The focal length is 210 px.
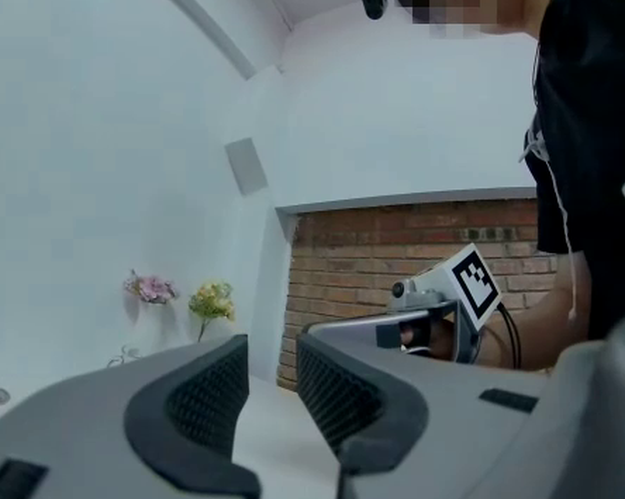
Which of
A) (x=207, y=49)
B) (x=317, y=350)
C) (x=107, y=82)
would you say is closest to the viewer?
(x=317, y=350)

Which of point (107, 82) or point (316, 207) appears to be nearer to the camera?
point (107, 82)

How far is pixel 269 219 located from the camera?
32.75 inches

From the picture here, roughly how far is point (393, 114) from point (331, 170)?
35.2cm

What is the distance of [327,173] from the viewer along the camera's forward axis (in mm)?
799

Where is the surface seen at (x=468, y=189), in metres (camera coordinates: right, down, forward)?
(0.507, -0.185, 0.613)

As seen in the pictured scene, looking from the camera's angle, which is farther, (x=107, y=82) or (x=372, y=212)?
(x=372, y=212)

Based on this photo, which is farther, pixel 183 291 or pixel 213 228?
pixel 213 228

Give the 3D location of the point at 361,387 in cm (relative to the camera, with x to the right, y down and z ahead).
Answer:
(1.9, 5.1, 7.3)

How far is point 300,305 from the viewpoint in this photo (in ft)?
2.912

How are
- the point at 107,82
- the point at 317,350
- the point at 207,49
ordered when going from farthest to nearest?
the point at 207,49
the point at 107,82
the point at 317,350

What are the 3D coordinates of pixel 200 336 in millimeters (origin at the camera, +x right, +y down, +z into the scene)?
(-359, 296, 613)

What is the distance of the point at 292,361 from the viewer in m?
0.840

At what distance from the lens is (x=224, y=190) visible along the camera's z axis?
0.779 metres

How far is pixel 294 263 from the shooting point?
94.3 cm

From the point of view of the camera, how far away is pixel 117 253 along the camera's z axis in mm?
417

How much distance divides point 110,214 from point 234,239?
474mm

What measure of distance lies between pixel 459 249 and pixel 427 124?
473mm

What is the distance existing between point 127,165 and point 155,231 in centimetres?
21.2

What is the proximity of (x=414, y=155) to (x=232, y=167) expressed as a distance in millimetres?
711

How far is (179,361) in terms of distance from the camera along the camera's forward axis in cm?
7.2

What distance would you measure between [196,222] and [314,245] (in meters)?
0.495

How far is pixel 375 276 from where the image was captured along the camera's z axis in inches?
31.79
